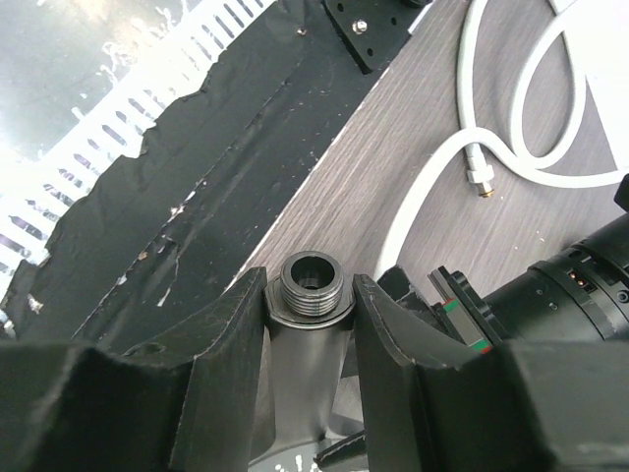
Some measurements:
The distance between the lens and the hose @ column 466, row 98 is 37.7 cm.
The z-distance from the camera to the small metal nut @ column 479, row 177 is 39.3 cm.
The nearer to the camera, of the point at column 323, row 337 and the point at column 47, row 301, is the point at column 323, row 337.
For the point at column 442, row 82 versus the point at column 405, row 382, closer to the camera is the point at column 405, row 382.
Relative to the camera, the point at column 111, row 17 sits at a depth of 20.8 cm.
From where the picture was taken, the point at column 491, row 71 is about 41.6 cm away.
